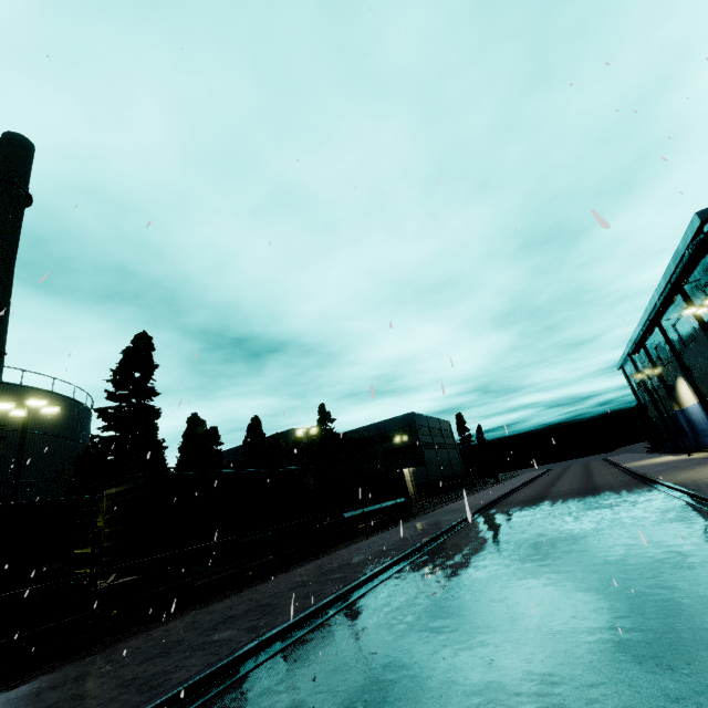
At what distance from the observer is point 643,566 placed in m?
8.73

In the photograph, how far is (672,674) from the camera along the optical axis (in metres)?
4.64

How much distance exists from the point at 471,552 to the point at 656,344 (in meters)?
45.3

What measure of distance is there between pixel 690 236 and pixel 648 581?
28.3 metres

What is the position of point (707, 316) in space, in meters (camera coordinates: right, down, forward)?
(29.64, -3.11, 29.69)

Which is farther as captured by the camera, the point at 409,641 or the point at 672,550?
the point at 672,550

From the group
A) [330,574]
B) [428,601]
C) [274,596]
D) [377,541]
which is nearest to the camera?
[428,601]

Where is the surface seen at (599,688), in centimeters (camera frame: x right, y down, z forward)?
(322, 439, 465)

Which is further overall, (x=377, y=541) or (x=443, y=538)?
(x=377, y=541)

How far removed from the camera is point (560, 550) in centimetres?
1180

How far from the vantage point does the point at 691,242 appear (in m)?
26.0

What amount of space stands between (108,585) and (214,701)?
26.1 ft

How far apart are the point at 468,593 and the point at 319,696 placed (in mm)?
5106

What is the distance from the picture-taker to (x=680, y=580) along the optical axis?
24.6 ft

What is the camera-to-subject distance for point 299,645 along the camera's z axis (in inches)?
322

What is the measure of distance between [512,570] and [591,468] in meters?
56.7

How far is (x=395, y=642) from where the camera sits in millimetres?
7312

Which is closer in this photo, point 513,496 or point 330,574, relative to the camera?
point 330,574

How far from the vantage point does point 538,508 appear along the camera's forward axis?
23062 millimetres

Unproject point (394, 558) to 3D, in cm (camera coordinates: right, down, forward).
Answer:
(167, 842, 1460)

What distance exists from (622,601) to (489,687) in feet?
12.8

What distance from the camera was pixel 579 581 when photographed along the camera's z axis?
8.64 metres

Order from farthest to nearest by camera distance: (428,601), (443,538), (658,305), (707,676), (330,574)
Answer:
1. (658,305)
2. (443,538)
3. (330,574)
4. (428,601)
5. (707,676)
